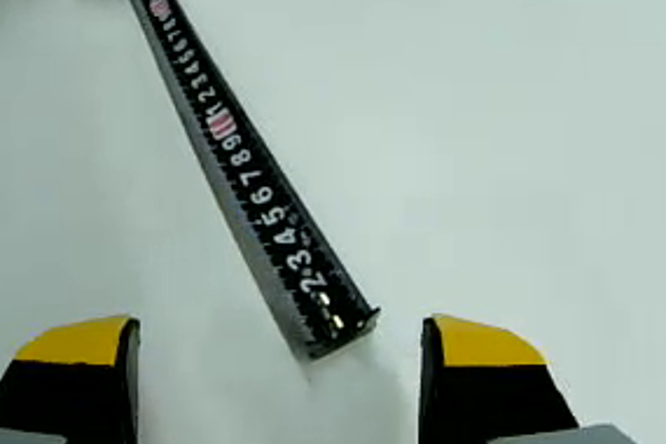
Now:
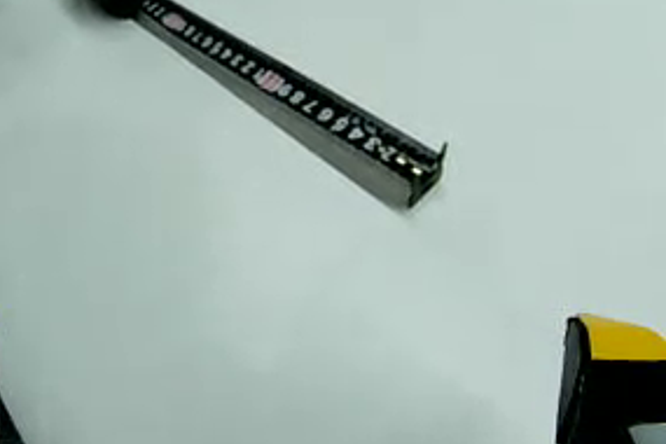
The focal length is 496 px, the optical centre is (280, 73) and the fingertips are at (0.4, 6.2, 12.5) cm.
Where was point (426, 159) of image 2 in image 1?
[355, 308]
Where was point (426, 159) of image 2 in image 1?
[355, 308]
